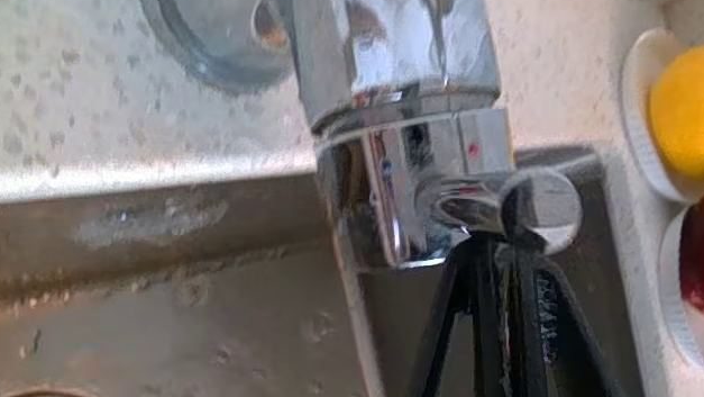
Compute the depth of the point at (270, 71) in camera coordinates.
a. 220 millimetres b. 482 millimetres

a

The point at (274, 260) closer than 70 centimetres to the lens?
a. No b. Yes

b

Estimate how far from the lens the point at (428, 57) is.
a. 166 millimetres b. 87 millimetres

a

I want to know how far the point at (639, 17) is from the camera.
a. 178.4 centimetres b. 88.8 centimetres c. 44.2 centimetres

c

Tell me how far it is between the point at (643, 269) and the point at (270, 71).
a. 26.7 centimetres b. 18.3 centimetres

a

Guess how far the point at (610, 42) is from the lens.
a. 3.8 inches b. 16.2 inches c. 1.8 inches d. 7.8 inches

b

